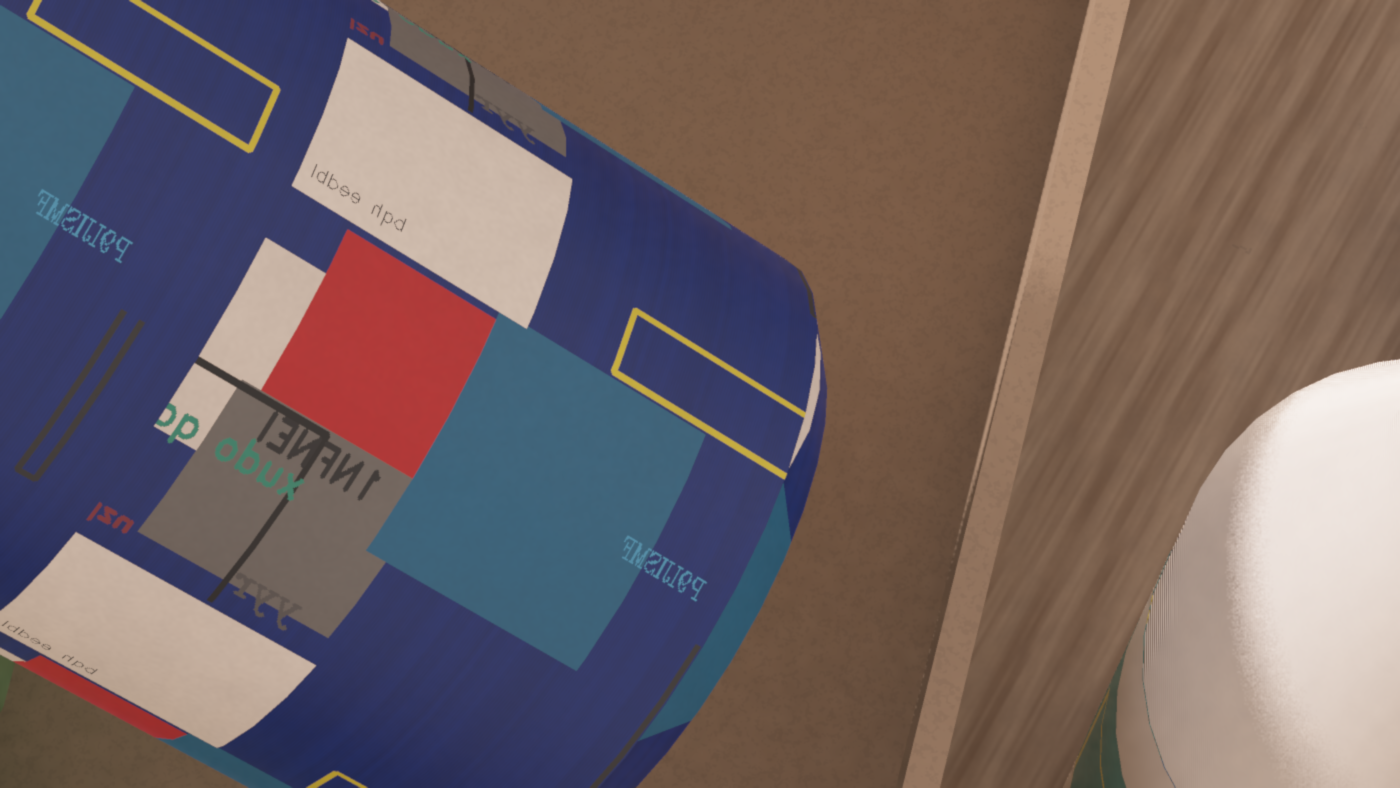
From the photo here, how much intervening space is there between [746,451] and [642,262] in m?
0.023

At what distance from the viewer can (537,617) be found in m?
0.347

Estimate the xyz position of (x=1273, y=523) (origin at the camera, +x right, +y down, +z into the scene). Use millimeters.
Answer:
(59, 13, 347)

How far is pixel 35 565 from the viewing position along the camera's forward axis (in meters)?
0.341

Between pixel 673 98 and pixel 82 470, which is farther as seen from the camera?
pixel 673 98

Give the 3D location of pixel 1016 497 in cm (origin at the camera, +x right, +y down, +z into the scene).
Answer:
(4.8, 1.6, 51.5)

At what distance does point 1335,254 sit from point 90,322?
0.257m

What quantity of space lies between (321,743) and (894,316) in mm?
187

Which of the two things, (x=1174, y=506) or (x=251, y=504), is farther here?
(x=1174, y=506)

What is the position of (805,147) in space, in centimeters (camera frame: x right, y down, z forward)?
(1.7, -3.9, 53.2)

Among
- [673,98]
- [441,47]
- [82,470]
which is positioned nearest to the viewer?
[82,470]

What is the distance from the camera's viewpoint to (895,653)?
503 millimetres

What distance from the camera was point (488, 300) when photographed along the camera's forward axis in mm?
345

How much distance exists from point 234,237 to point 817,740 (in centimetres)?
18.9

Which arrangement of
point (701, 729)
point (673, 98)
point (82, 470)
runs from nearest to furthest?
point (82, 470) → point (701, 729) → point (673, 98)

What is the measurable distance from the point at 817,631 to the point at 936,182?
0.076 metres

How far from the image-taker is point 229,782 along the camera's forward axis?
0.495 metres

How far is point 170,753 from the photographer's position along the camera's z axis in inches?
19.53

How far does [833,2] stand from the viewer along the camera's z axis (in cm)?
54.1

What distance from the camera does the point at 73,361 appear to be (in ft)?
1.081

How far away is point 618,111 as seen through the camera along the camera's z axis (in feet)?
1.752

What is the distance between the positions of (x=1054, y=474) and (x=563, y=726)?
179mm
